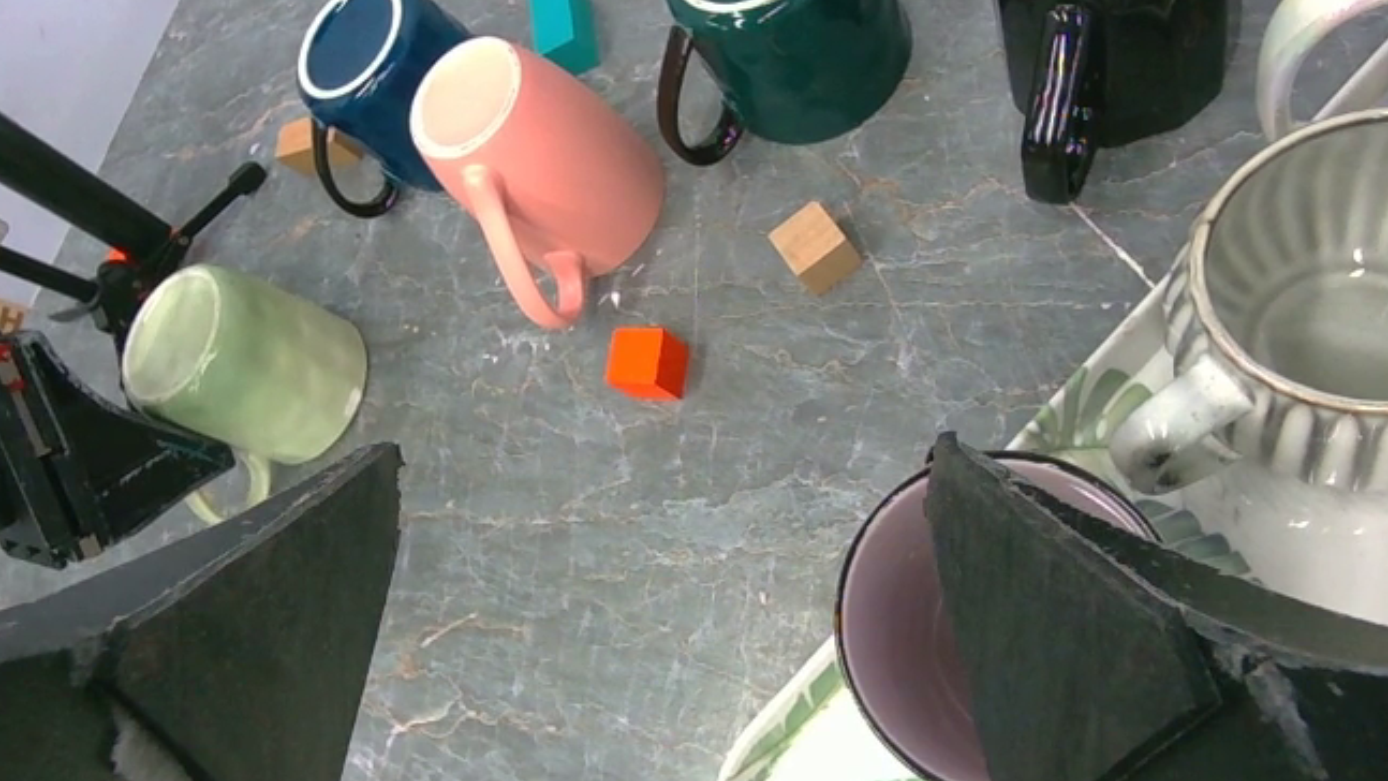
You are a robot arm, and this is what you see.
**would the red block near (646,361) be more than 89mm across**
no

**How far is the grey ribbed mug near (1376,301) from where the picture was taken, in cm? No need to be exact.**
Estimated at 29cm.

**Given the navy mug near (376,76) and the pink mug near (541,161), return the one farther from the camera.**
The navy mug is more distant.

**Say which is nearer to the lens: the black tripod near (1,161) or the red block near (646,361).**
The closer one is the red block.

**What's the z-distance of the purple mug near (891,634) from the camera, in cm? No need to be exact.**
Roughly 27cm.

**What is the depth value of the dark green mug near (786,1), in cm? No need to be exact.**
Looks like 35cm.

